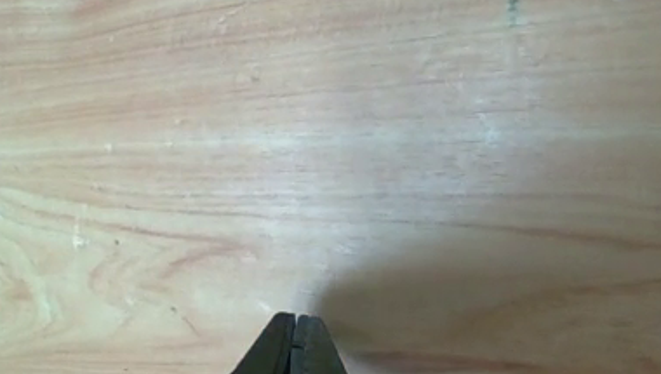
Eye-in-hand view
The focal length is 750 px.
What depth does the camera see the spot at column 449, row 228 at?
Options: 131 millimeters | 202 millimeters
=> 131 millimeters
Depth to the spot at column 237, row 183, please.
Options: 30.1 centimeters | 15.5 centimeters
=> 15.5 centimeters
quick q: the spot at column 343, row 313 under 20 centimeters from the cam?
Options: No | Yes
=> Yes
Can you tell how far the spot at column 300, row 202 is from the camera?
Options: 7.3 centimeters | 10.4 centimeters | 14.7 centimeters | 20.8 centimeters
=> 14.7 centimeters
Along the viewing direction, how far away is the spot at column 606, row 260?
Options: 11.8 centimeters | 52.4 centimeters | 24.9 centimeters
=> 11.8 centimeters
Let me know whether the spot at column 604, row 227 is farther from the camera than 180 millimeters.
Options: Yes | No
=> No
